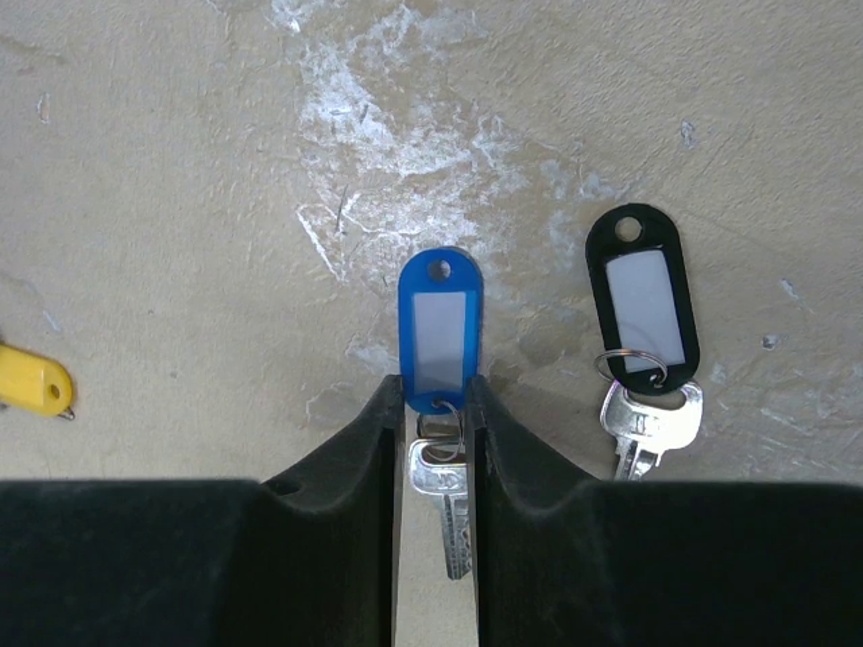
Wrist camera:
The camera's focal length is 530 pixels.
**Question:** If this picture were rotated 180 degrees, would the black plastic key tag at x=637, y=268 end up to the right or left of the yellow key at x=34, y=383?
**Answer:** left

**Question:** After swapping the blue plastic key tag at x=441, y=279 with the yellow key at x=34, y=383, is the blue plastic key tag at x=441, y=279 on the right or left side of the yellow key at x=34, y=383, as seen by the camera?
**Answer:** left

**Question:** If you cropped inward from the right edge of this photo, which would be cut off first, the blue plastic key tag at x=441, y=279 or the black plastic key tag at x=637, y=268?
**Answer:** the black plastic key tag

